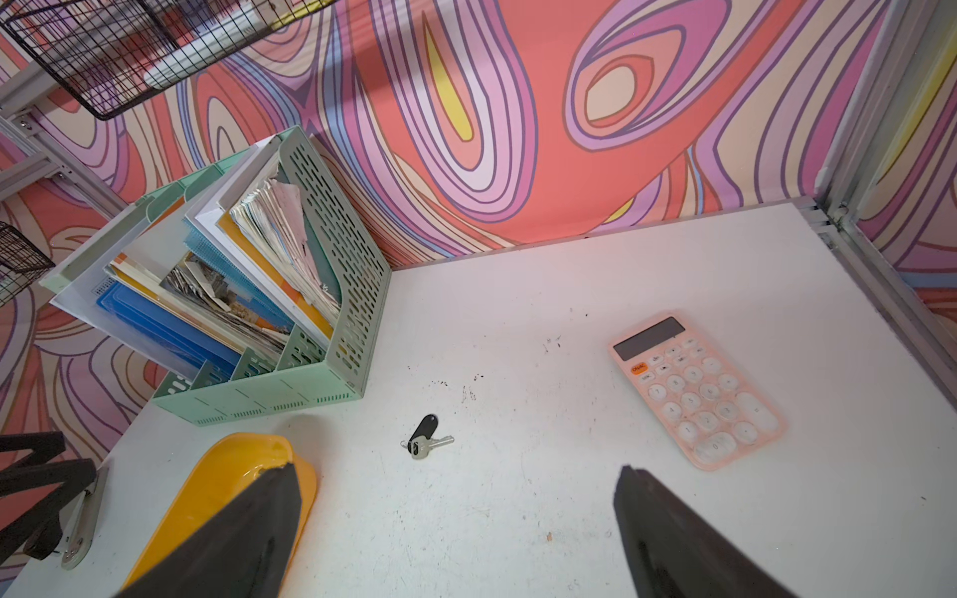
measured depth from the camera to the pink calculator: 313 mm
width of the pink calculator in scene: 94 mm
